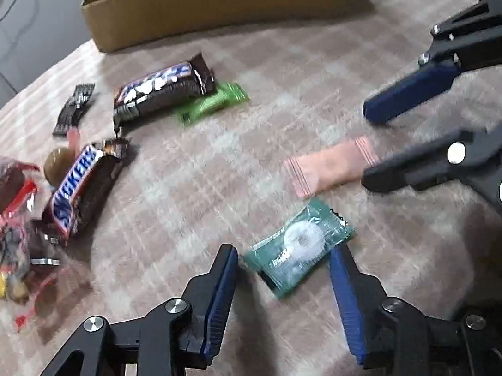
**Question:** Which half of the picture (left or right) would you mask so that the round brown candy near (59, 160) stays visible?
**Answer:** Right

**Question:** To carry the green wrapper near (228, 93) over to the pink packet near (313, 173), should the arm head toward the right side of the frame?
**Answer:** Yes

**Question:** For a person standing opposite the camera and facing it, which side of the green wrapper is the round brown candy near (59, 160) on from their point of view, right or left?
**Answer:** Right

